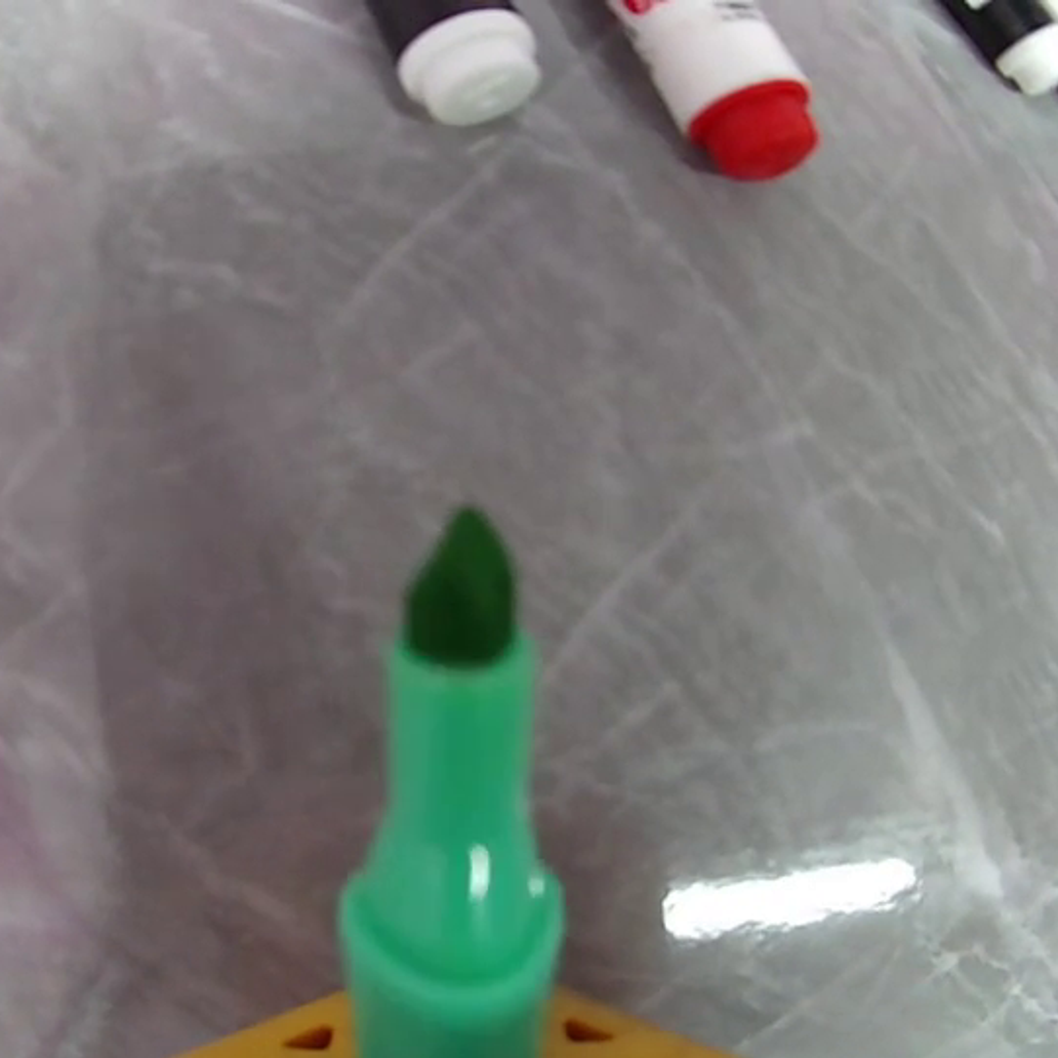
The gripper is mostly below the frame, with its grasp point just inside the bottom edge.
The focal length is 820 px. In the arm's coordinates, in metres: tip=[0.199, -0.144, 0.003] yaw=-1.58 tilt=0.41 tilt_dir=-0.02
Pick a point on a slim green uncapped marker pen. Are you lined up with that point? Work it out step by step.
Slim green uncapped marker pen: pixel (455, 857)
Spot straight below the gripper: (475, 1016)
Error right in the image ≈ -0.003 m
Error up in the image ≈ 0.034 m
Image right, in the arm's axes = (cos(yaw), sin(yaw)) = (cos(-1.58), sin(-1.58)) = (-0.009, -1.000)
Image up, in the arm's axes = (-sin(yaw), cos(yaw)) = (1.000, -0.009)
Move = error right * image right + error up * image up = -0.003 * (-0.009, -1.000) + 0.034 * (1.000, -0.009) = (0.034, 0.003) m
New position = tip + move = (0.199, -0.144) + (0.034, 0.003) = (0.233, -0.141) m
Distance to move = sqrt(0.034^2 + 0.003^2) = 0.034 m
Lined up (within 0.02 m)? 0.034 >= 0.02, so no
